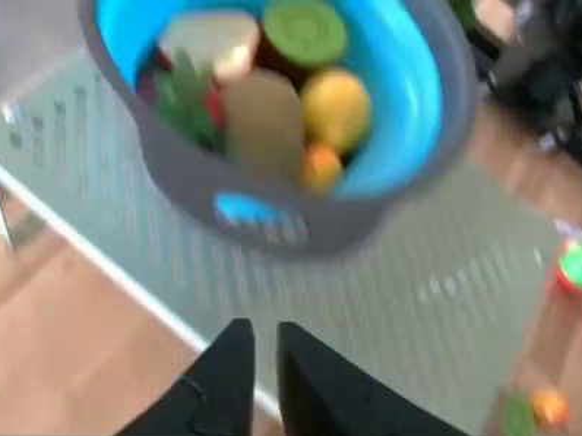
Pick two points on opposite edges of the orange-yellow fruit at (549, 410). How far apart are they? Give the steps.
Actual size: about 3.3 cm
Opposite edges: (549, 388), (549, 425)
Apparent size = 425 - 388 = 37 px
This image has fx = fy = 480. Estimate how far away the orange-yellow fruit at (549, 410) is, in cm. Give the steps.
Depth = focal length * actual size / apparent size = 480 * 3.3 / 37 = 42.8 cm
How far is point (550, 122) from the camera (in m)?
0.592
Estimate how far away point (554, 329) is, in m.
0.498
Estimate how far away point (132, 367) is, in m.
0.374
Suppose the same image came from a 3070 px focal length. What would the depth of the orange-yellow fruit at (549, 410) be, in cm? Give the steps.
Depth = focal length * actual size / apparent size = 3070 * 3.3 / 37 = 273.8 cm
